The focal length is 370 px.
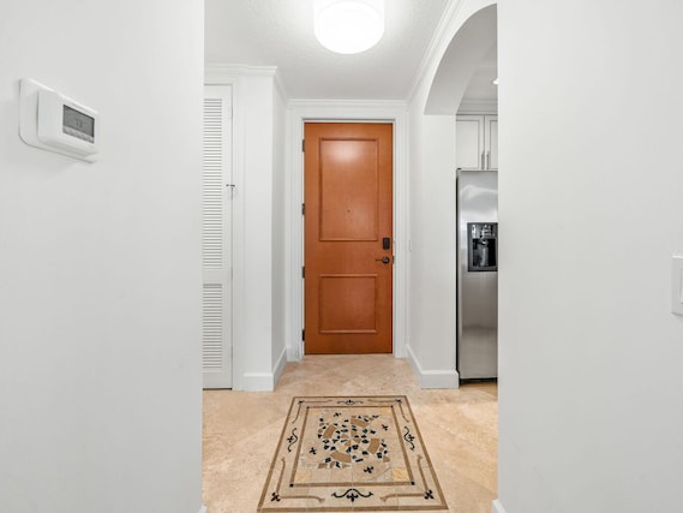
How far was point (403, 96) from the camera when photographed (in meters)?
3.37

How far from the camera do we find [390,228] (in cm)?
360

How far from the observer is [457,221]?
2844 millimetres

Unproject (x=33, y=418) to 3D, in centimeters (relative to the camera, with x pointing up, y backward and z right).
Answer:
(-29, -68, -56)

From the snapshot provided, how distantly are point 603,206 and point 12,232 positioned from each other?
1.20 m

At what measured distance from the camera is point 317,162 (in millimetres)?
3577

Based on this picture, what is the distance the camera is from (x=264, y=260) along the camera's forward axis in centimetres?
288

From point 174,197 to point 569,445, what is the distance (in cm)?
138

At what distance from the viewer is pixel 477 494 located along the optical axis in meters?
1.62

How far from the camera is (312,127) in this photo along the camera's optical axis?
141 inches

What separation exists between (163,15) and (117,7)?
9.8 inches

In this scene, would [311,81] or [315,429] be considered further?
[311,81]

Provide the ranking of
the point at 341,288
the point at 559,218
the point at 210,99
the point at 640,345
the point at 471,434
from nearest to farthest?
1. the point at 640,345
2. the point at 559,218
3. the point at 471,434
4. the point at 210,99
5. the point at 341,288

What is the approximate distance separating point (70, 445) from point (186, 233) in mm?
691

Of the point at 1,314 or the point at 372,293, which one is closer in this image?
the point at 1,314

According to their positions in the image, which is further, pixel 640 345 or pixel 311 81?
pixel 311 81

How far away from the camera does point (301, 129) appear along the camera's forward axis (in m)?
3.56

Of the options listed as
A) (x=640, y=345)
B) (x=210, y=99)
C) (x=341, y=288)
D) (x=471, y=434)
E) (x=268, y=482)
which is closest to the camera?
(x=640, y=345)

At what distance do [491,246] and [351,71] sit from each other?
177 cm

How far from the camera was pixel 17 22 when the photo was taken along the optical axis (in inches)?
25.1

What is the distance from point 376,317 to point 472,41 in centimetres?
245

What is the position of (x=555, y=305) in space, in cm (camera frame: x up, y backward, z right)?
(-15, -106, 64)

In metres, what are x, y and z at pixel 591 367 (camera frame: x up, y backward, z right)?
(-0.28, -0.90, 0.63)
